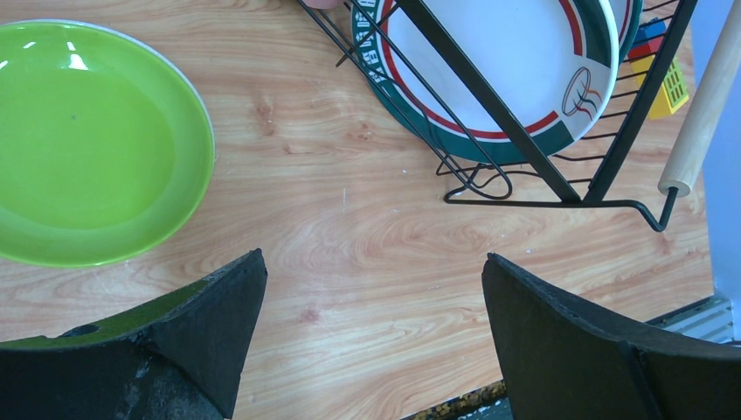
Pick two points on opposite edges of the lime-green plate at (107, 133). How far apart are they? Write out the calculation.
Actual span ≈ 15.1 cm
Edges: (107, 29), (107, 262)
Span in pixels = 262 - 29 = 233 px
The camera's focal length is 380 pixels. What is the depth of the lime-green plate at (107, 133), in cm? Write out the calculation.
Distance = focal length × actual span / span in pixels = 380 × 15.1 / 233 = 24.6 cm
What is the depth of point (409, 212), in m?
0.37
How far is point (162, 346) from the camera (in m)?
0.08
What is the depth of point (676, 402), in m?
0.06
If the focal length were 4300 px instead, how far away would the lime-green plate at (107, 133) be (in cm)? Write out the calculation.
Distance = focal length × actual span / span in pixels = 4300 × 15.1 / 233 = 278.7 cm
